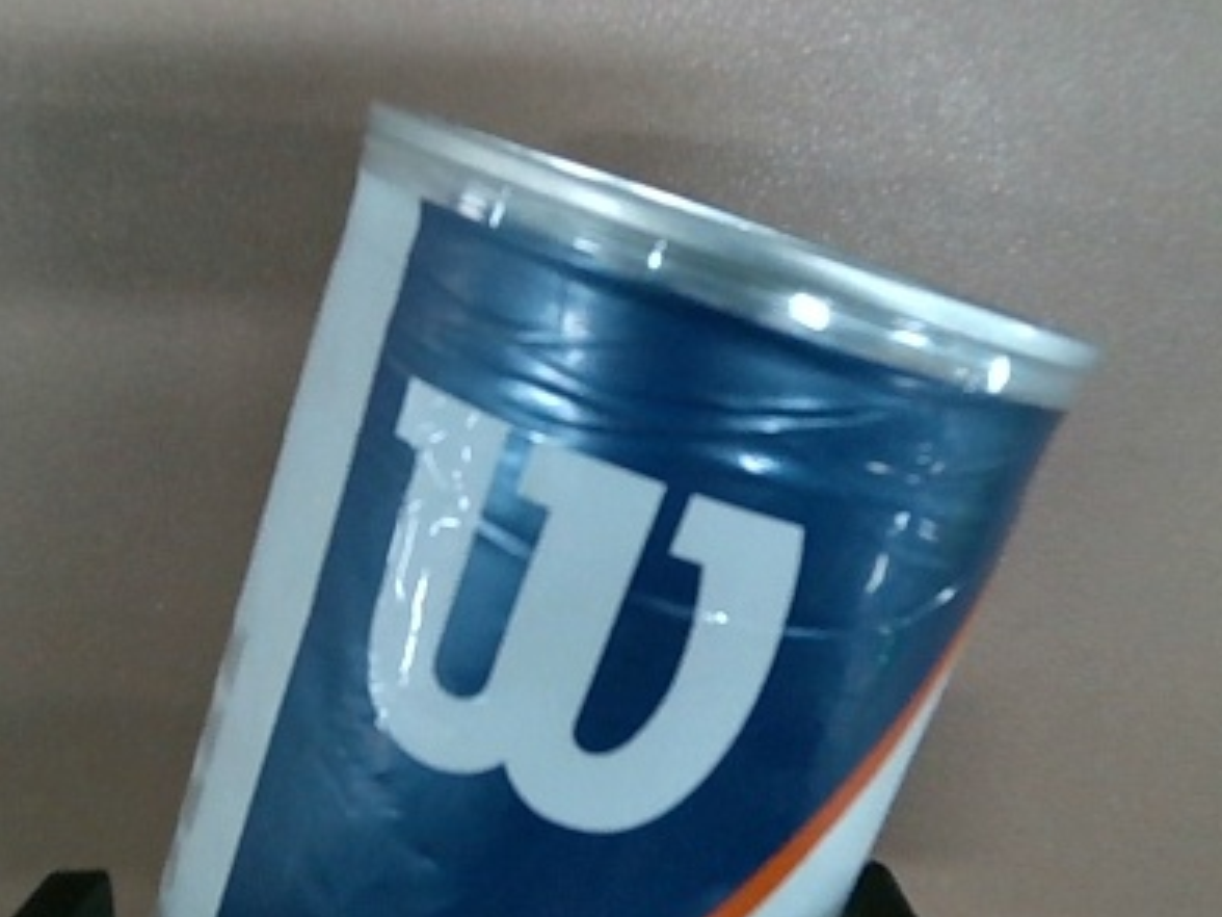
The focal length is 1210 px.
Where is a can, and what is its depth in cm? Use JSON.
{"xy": [646, 491], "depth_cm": 9.8}
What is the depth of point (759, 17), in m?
0.15
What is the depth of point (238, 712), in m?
0.12
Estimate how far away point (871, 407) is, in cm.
9.9
